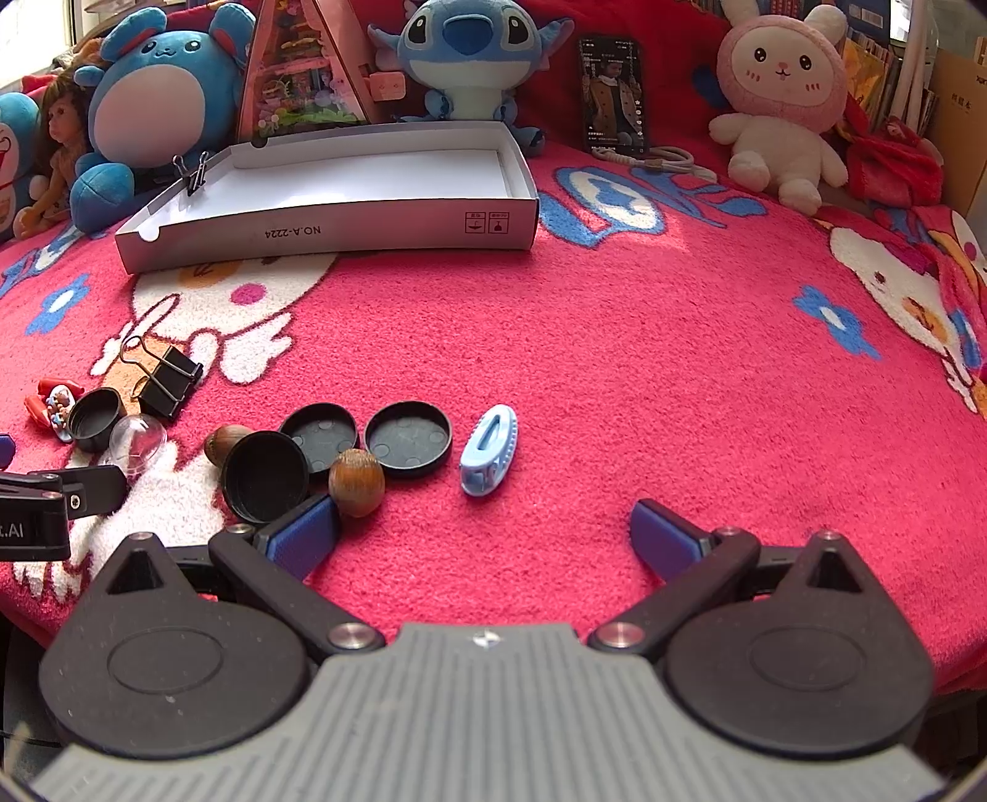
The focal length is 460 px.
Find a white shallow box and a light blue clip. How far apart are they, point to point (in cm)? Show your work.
White shallow box: at (399, 185), depth ≈ 35.6 cm
Light blue clip: at (488, 455), depth ≈ 15.5 cm
Offset across the image ≈ 20.9 cm
Depth offset = 35.6 − 15.5 = 20.1 cm
Straight-line distance = √(offset across the image² + depth offset²) = √(20.9² + 20.1²) = 29.0 cm
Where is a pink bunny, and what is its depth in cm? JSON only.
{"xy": [779, 68], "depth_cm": 33.3}
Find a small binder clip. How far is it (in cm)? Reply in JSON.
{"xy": [169, 385], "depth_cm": 17.6}
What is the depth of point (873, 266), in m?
0.308
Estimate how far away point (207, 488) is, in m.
0.151
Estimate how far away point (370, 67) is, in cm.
42.2
